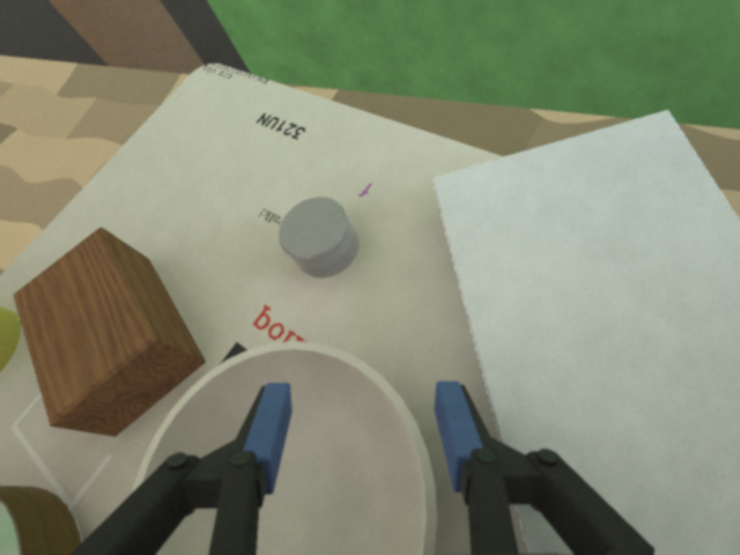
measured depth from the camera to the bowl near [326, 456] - 0.165 metres
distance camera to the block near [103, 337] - 0.178 metres
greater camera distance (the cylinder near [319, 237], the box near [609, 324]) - the cylinder
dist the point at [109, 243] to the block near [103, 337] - 0.048 metres
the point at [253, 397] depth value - 0.170 metres
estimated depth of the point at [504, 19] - 0.516 metres
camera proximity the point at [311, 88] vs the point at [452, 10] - the point at [311, 88]
